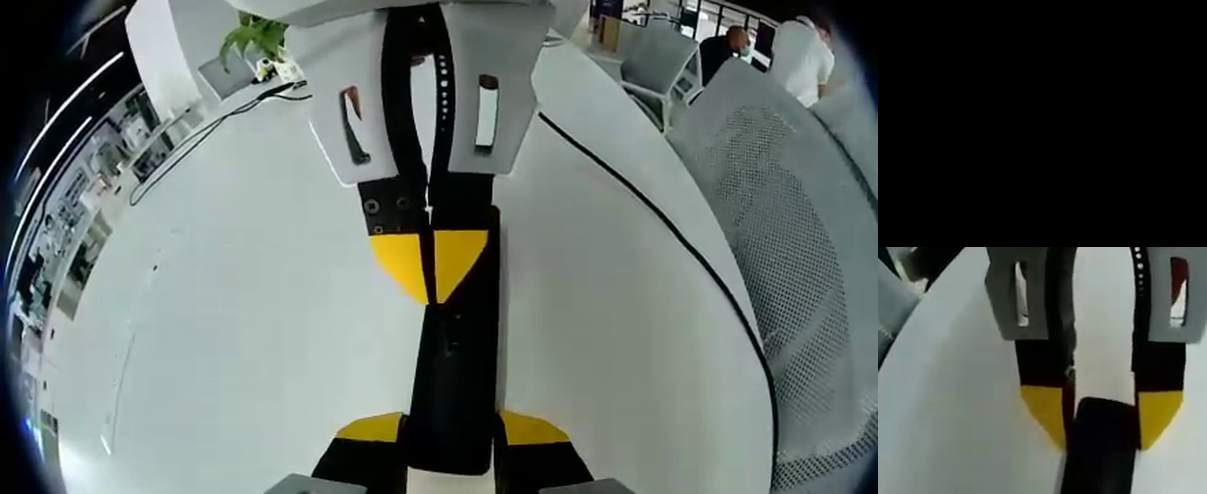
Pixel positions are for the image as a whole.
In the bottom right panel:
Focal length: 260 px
Operator: Would you say the remote control seen at 1094,473 sits under 9.2 inches away from the camera?
A: No B: Yes
Robot: B
Operator: Looking at this photo, what's the depth of the point at 1141,396?
A: 6.1 inches B: 4.1 inches C: 1.8 inches D: 2.7 inches
Robot: B
Operator: what depth is the point at 1012,372 at
A: 10.7 inches B: 7.4 inches
Robot: B
Operator: which is nearer, the point at 1025,460 or the point at 961,256
A: the point at 961,256 B: the point at 1025,460
Robot: B
Operator: How much is the distance from the point at 930,360 to the remote control seen at 1094,473?
A: 23.1 inches B: 15.2 inches C: 6.6 inches D: 10.0 inches
Robot: C
